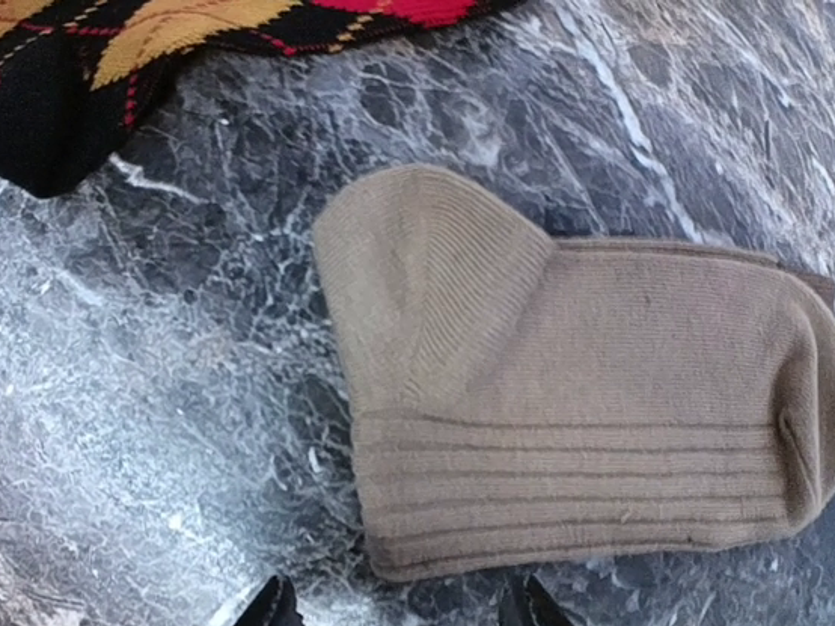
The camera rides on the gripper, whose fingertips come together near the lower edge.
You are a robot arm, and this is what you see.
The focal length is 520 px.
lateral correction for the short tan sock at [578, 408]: right
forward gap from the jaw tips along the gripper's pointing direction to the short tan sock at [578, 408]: 4 cm
